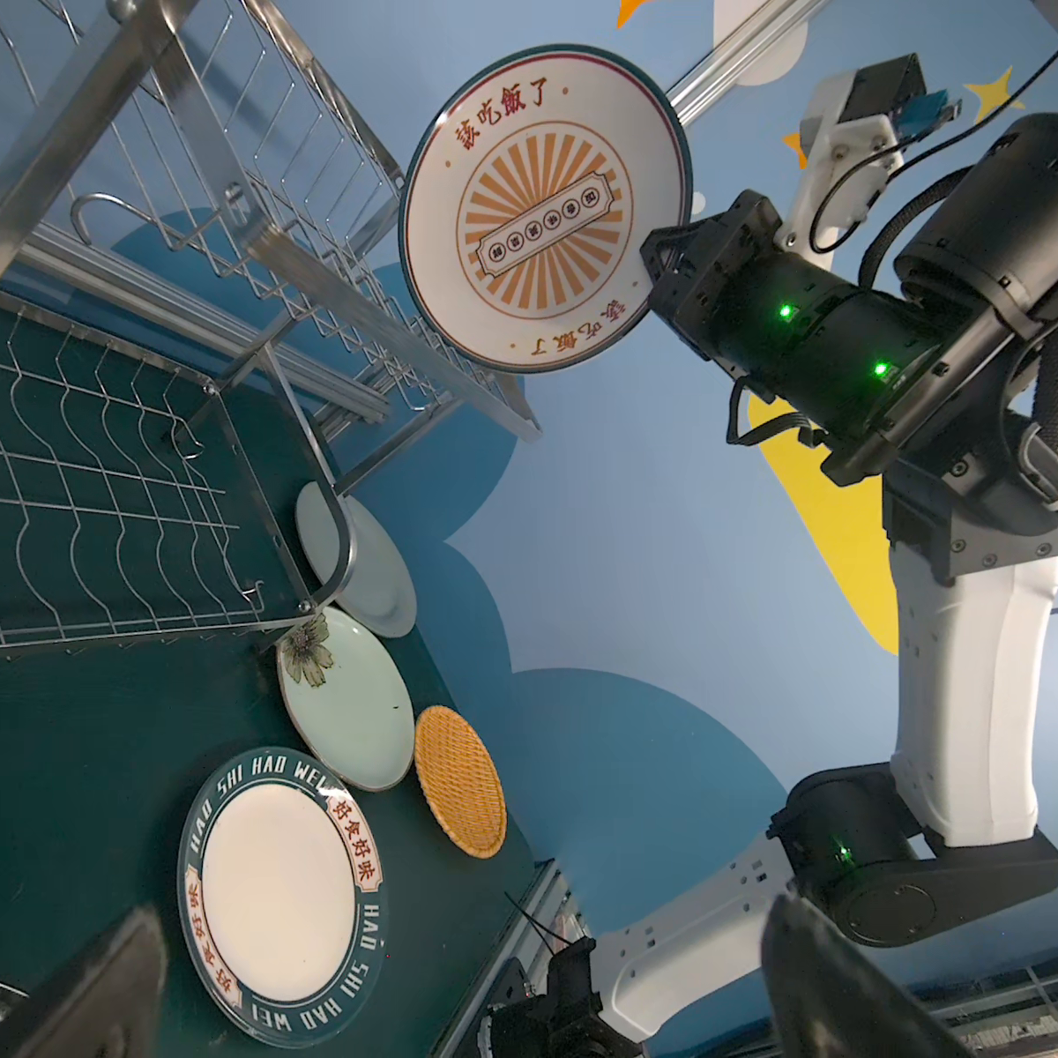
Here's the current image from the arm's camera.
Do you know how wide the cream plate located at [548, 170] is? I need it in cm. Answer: 16.2 cm
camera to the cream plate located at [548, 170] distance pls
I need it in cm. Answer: 40.3 cm
